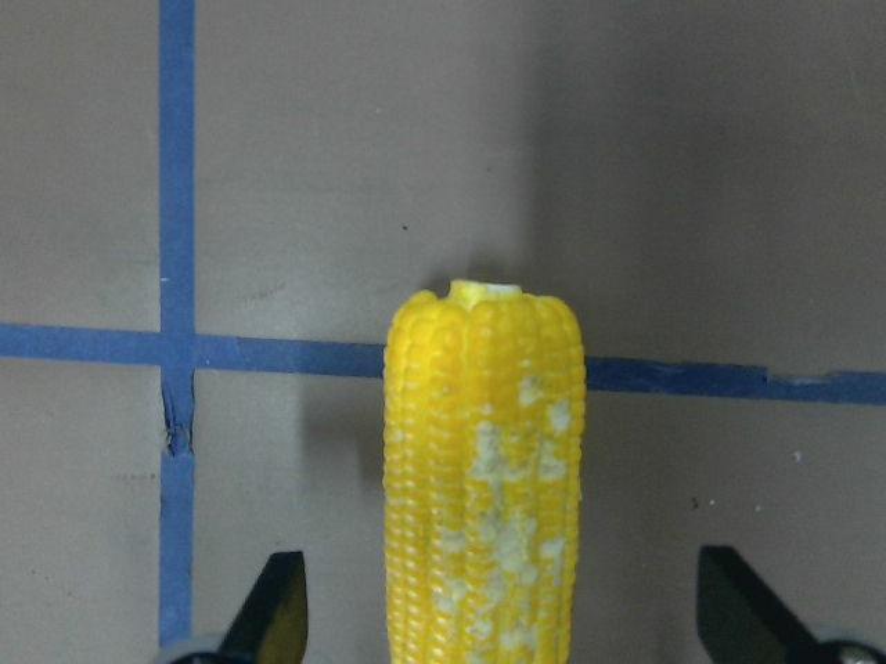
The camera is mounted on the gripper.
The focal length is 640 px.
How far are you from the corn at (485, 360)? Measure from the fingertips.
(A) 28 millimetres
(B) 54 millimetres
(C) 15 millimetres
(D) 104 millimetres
B
